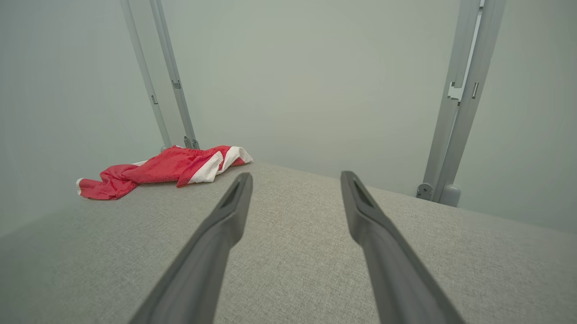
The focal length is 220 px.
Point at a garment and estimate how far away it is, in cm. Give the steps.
Location: (167, 168)
Edges: (76, 184), (248, 153)
Size in the image = √((248 − 76)² + (184 − 153)²) = 175 px
True size ≈ 35.8 cm
Distance from the camera = focal length × true size ÷ size in the image = 220 × 35.8 ÷ 175 = 45.0 cm
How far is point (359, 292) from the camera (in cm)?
20.4
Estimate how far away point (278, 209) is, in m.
0.325
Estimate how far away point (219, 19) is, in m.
0.741
